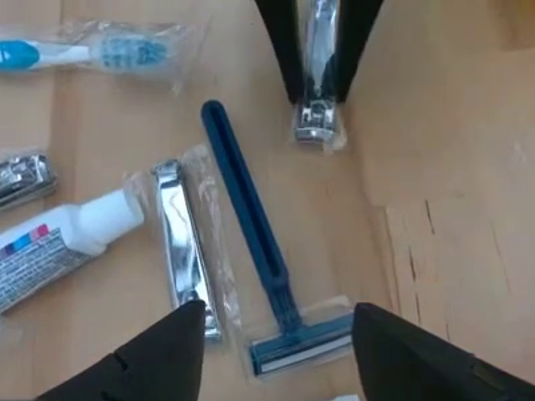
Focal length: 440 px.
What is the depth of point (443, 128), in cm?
18.0
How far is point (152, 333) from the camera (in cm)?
8.3
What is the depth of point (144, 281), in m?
0.17
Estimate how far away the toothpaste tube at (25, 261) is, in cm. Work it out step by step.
Actual span ≈ 2.5 cm
Edges: (11, 229), (37, 289)
Span in the image = sqrt((37 - 11)^2 + (289 - 229)^2) = 65 px
Distance from the camera = focal length * actual span / span in the image = 440 * 2.5 / 65 = 16.9 cm
